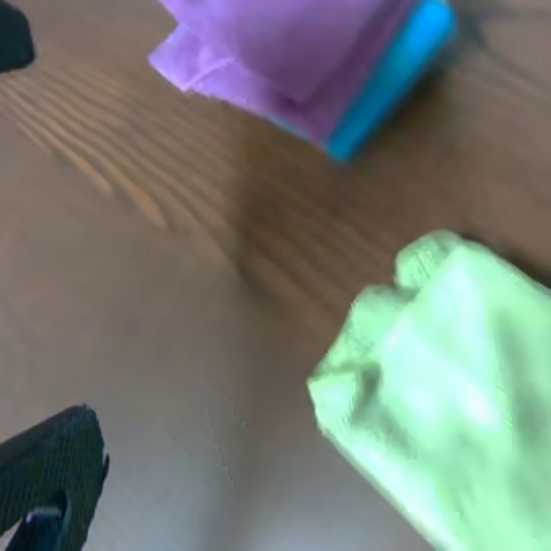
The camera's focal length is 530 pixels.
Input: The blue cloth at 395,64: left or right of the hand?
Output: right
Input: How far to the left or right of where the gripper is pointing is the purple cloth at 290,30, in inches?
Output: left by 1.4 inches
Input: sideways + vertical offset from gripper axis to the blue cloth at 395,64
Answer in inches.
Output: right by 1.0 inches, up by 1.7 inches
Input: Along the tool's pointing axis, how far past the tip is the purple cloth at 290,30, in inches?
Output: 10.1 inches
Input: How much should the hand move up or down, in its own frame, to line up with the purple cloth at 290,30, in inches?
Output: up by 2.5 inches
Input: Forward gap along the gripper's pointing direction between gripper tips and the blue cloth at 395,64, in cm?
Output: 27.3 centimeters
